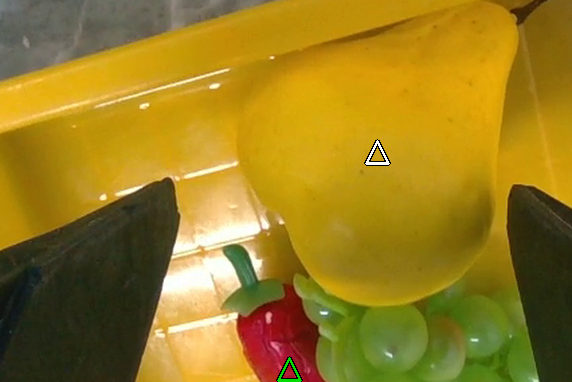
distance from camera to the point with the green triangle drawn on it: 188 millimeters
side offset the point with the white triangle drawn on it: 9 millimeters to the right
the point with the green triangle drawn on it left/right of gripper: left
